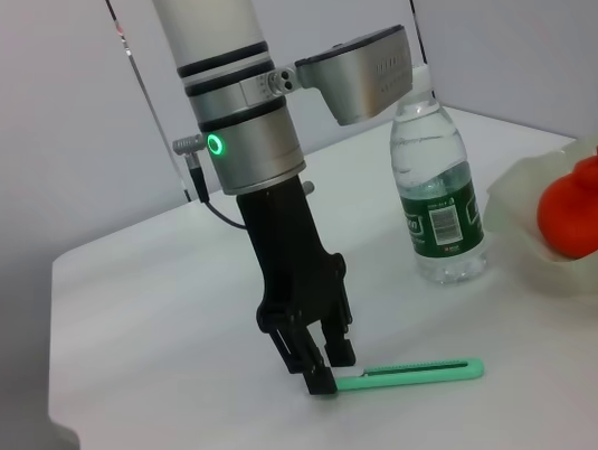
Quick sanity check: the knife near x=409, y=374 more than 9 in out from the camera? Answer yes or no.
Yes.
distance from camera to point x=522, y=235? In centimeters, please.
49.6
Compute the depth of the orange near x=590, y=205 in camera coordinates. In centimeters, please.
51.4
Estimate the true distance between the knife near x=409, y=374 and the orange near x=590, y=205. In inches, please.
7.7
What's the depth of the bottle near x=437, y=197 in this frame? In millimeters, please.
522
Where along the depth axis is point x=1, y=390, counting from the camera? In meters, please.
0.979
